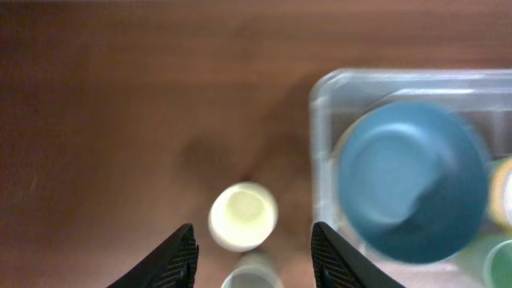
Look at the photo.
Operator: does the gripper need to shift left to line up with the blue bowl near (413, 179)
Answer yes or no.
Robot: No
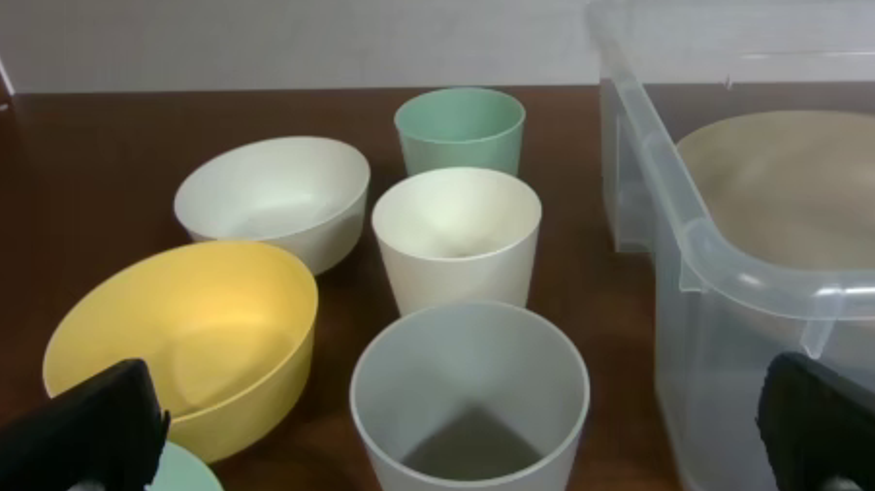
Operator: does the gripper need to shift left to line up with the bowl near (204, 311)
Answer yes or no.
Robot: Yes
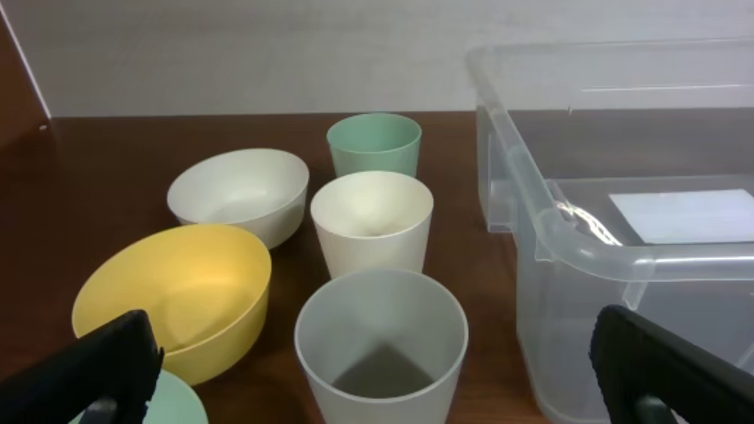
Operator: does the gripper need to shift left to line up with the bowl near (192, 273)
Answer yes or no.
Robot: Yes
